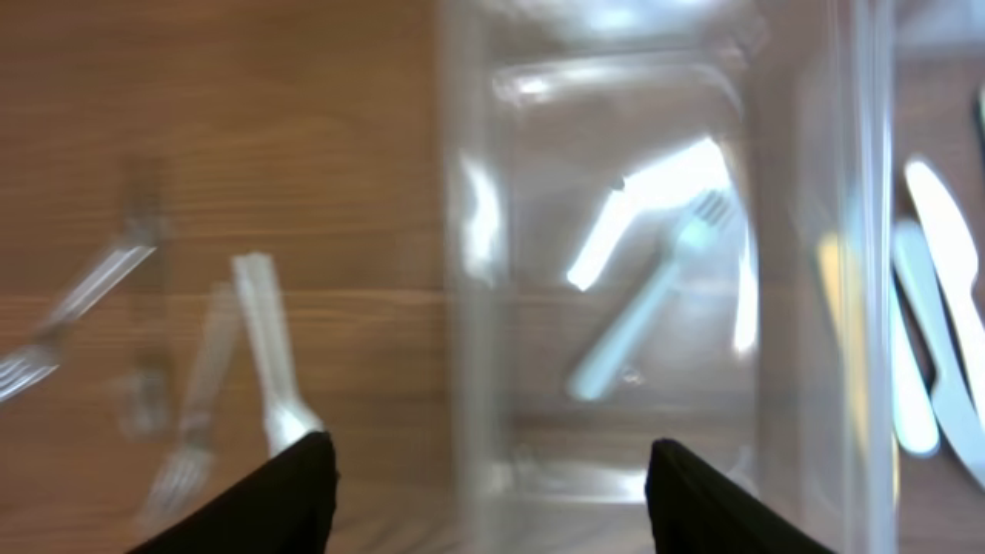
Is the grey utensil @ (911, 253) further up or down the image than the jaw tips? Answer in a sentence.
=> In the image, the grey utensil @ (911, 253) appears further up.
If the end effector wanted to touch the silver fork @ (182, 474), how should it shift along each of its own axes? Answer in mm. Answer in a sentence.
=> The displacement from the fingertips to the silver fork @ (182, 474) in the end-effector frame is 228 millimeters to the left, 217 millimeters down and 191 millimeters forward.
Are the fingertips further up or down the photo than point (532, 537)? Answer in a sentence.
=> The fingertips are further up in the photo.
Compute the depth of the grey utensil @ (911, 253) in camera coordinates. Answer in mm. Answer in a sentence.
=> Seen from the camera, the grey utensil @ (911, 253) lies at a depth of 298 millimeters.
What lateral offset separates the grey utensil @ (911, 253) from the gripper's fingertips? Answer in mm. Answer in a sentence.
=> Lining my fingers up with the grey utensil @ (911, 253) takes a sideways move of 251 millimeters to the right.
